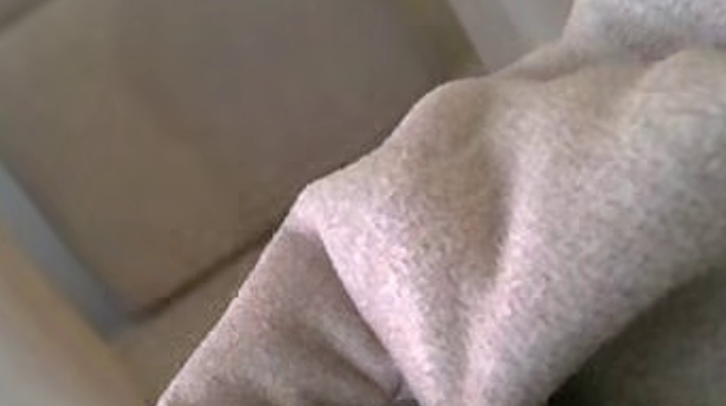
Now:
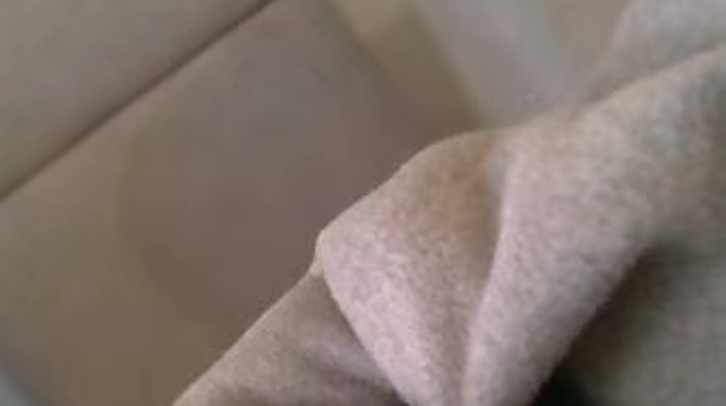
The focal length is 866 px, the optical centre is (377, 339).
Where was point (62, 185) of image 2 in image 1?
[68, 10]
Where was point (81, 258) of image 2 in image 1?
[81, 75]
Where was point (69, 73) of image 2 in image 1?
out of view
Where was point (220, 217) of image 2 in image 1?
[201, 53]
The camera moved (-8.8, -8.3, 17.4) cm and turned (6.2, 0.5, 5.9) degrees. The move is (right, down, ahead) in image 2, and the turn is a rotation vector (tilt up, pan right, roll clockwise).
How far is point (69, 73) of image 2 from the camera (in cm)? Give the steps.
Match in image 1: out of view, so can't triangulate
Depth by eye ~ 84.9 cm
